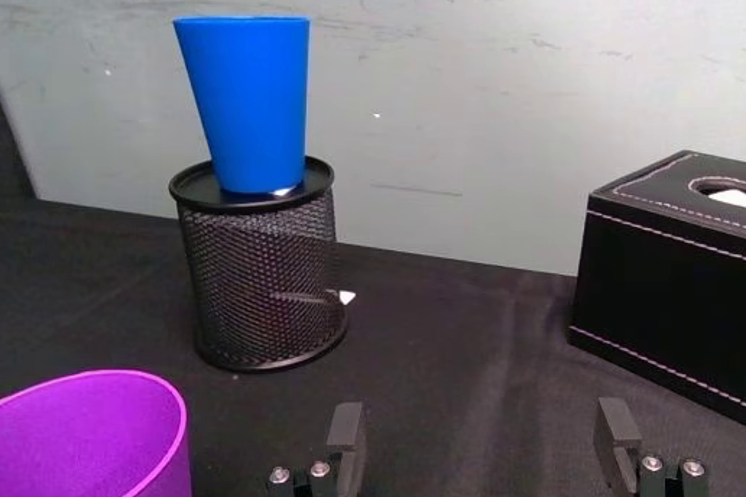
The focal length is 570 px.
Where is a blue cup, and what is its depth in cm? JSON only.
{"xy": [247, 104], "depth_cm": 26.3}
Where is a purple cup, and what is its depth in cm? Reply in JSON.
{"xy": [78, 480], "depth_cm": 18.2}
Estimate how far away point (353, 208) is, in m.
0.765
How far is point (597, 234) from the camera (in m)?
0.304
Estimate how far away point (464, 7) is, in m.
0.615
